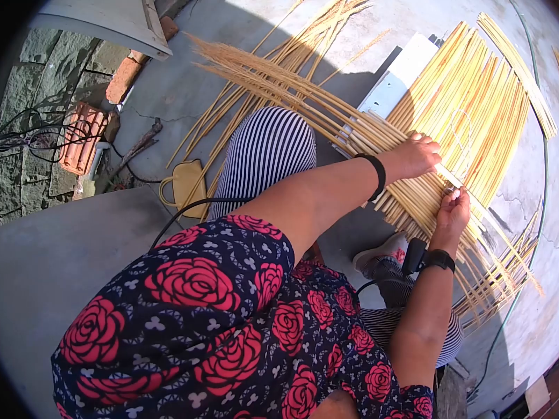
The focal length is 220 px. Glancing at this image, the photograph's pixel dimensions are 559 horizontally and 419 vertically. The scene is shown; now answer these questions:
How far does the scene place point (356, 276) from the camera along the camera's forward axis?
0.74 metres

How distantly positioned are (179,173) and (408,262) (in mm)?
762

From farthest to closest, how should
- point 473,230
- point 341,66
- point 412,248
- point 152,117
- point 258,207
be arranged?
point 152,117 > point 341,66 > point 473,230 > point 412,248 > point 258,207

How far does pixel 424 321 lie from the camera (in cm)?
24.6

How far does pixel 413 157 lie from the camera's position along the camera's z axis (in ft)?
1.08

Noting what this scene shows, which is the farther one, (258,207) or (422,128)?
(422,128)

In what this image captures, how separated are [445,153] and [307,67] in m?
0.50

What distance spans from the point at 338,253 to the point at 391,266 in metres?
0.21

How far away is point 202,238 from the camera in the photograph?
13.6 centimetres

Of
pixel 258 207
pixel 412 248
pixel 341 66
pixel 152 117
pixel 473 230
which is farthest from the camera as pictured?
pixel 152 117

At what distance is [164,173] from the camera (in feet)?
2.59

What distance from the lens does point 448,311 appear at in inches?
9.70

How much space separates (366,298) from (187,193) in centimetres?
80.4

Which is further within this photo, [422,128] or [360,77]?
[360,77]

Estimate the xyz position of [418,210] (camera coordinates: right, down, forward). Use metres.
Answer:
(0.300, 0.001, 0.396)

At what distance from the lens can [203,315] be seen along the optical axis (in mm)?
92

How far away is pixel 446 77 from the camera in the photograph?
325 millimetres

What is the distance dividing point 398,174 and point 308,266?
22.4 cm

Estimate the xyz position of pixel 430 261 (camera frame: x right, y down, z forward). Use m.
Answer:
(0.275, 0.094, 0.315)

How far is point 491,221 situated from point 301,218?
0.52m

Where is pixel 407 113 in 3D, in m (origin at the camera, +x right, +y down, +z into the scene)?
(0.273, -0.214, 0.374)

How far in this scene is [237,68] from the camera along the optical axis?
385 mm
